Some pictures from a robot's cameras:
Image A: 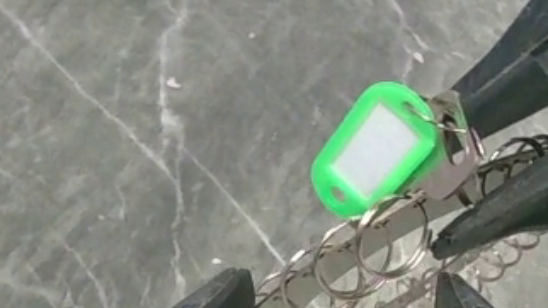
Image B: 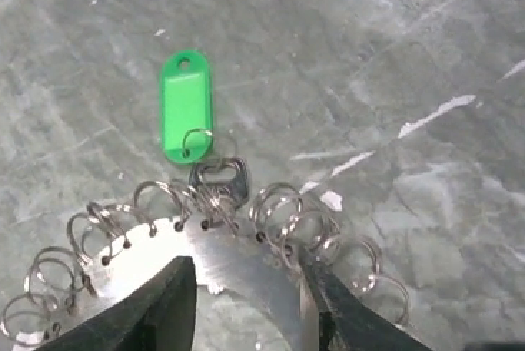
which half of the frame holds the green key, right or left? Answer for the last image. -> left
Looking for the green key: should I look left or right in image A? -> right
